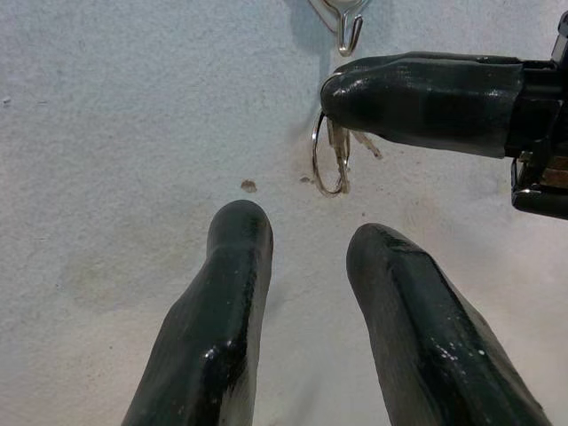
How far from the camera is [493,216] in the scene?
0.950ft

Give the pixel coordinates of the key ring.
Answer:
[330,164]

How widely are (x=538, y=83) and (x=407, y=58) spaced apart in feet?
0.134

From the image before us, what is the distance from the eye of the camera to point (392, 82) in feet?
0.412

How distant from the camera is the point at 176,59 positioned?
0.164 meters

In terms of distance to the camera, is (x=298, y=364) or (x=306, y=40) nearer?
(x=306, y=40)

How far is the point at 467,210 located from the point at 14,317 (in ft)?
0.946

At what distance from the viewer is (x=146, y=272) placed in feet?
0.625

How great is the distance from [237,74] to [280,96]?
0.083 ft

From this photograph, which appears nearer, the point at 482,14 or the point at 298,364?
the point at 482,14

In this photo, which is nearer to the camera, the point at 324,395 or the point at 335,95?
the point at 335,95

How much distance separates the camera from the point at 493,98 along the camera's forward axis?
11.0 centimetres

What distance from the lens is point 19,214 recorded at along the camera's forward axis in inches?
6.25

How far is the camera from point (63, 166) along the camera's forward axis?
6.28 inches

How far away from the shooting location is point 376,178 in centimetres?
23.1

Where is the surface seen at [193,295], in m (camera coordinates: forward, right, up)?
(0.065, -0.017, -0.015)

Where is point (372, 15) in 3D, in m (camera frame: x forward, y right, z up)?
(0.193, 0.045, 0.104)

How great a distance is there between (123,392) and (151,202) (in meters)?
0.115
